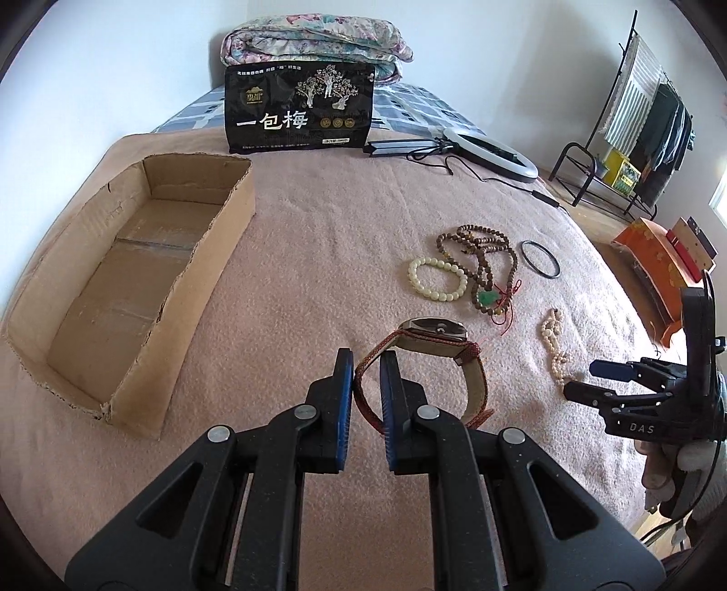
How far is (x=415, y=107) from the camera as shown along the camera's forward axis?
0.822 metres

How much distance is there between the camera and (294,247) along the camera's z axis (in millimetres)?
265

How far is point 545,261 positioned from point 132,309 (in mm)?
477

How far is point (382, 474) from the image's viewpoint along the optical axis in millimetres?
150

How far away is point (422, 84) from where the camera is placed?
1313mm

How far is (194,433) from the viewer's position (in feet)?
0.467

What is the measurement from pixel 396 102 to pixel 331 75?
0.619 m

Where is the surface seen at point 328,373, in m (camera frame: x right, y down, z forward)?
(-0.025, 0.061, 0.190)

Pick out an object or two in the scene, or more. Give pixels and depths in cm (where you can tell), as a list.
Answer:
- pearl necklace (551, 336)
- open cardboard box (201, 290): 18.2 cm
- black snack bag (300, 107): 36.3 cm
- folded quilt (313, 42)
- ring light (491, 153)
- wristwatch (431, 334): 11.8 cm

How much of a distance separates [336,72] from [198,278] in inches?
14.51

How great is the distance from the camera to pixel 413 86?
4.082 ft

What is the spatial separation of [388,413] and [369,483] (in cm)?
10.7

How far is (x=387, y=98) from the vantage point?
841mm

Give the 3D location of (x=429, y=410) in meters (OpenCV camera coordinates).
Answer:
(0.020, 0.038, 0.079)

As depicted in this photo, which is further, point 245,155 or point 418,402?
point 245,155

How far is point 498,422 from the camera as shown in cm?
18.2

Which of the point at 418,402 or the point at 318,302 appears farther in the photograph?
the point at 318,302
